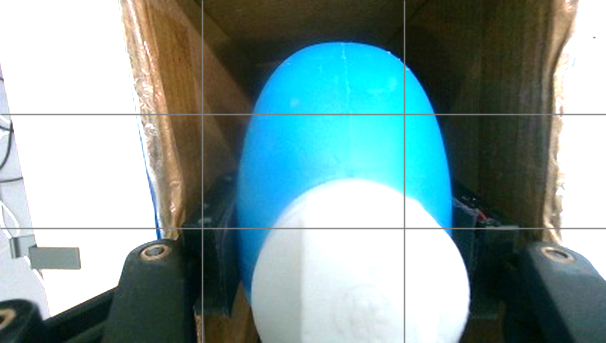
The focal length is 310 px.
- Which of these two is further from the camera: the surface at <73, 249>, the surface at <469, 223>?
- the surface at <73, 249>
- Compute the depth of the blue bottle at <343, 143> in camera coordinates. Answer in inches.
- approx. 2.6 inches
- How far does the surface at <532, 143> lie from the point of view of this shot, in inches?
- approx. 3.0 inches
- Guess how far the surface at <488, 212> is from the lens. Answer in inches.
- approx. 2.8 inches
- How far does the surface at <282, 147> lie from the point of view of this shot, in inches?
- approx. 2.8 inches
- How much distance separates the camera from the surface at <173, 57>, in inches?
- approx. 3.4 inches
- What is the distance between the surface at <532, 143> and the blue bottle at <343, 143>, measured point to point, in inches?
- approx. 1.9 inches
